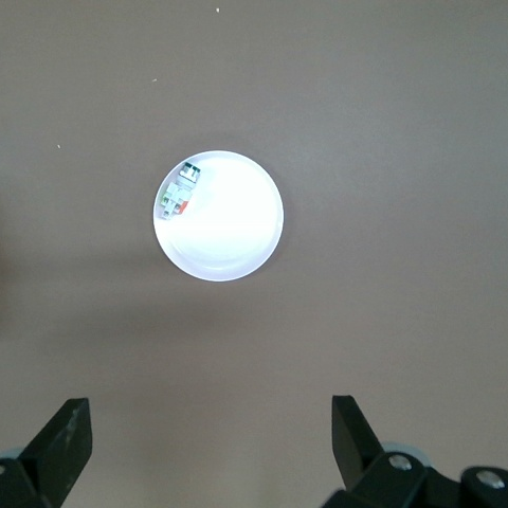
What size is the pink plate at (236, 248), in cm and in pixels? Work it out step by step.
Real size ≈ 18.6 cm
Opposite edges: (171, 169), (265, 263)
Apparent size = √((265 − 171)² + (263 − 169)²) = 133 px
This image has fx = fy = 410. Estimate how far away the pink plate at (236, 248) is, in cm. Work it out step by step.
Distance from the camera = focal length × real size / apparent size = 410 × 18.6 / 133 = 57.3 cm
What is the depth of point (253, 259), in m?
0.59
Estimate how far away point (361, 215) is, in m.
0.59
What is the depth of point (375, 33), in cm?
55.7
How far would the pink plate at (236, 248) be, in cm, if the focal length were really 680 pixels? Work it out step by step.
Distance from the camera = focal length × real size / apparent size = 680 × 18.6 / 133 = 95.1 cm
